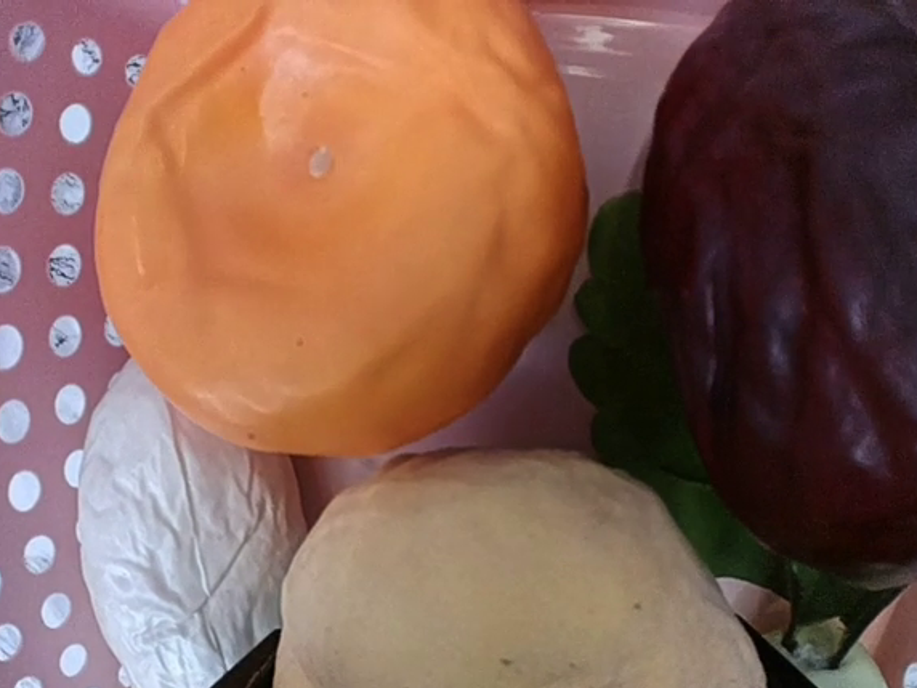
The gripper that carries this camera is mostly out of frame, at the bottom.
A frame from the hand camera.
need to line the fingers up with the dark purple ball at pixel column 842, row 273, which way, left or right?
right

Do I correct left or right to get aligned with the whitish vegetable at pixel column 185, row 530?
left

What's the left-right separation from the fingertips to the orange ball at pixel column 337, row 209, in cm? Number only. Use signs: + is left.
1.9

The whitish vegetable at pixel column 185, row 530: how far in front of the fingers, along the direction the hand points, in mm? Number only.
6

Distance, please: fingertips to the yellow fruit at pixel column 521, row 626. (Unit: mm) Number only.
41

